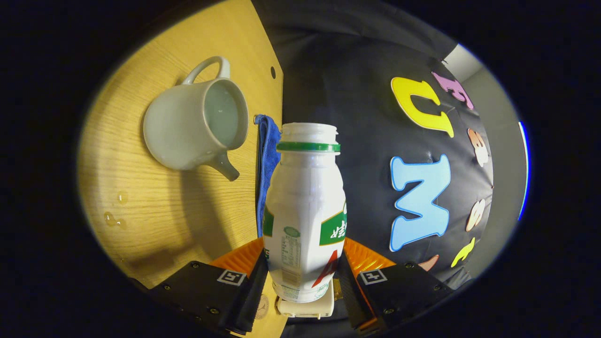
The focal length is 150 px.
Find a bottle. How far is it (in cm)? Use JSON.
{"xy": [305, 202], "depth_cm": 7.8}
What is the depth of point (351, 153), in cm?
41.6
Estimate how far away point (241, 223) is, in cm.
25.5
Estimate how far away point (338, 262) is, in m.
0.097
